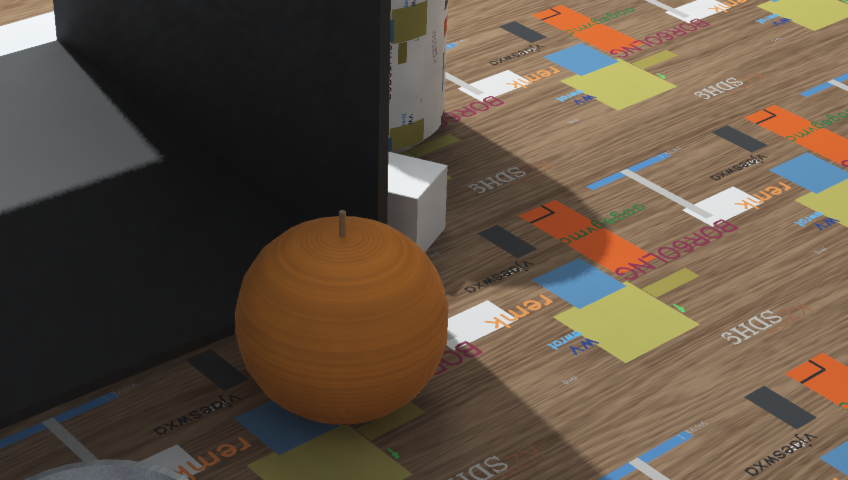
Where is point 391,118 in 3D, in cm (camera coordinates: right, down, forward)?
(-1.5, -5.7, 84.0)

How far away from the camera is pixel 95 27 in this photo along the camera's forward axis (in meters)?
0.90

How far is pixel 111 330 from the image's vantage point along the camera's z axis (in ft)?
2.35

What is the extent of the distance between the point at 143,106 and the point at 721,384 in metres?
0.34

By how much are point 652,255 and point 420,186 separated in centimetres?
10.8

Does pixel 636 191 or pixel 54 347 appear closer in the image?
pixel 54 347

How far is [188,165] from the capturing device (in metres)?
0.83

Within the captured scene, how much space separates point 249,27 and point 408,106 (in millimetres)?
96

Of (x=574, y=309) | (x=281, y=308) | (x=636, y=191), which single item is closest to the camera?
(x=281, y=308)

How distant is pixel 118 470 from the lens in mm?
619

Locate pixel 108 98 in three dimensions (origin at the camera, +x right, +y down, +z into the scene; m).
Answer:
(-0.157, -0.071, 0.889)

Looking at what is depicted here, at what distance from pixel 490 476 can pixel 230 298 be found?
0.15 meters

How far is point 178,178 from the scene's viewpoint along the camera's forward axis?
32.36 inches

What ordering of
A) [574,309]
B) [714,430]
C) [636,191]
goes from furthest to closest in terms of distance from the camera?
[636,191]
[574,309]
[714,430]

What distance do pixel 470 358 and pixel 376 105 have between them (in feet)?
0.36

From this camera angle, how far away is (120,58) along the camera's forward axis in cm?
89.2

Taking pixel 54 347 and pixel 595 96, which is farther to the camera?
pixel 595 96

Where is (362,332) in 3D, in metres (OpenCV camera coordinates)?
(-0.022, 0.033, 0.633)

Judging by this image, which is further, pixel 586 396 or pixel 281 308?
pixel 586 396

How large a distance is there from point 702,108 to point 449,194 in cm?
16.0

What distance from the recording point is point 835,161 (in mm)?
864

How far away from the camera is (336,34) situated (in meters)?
0.73

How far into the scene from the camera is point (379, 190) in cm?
74.2
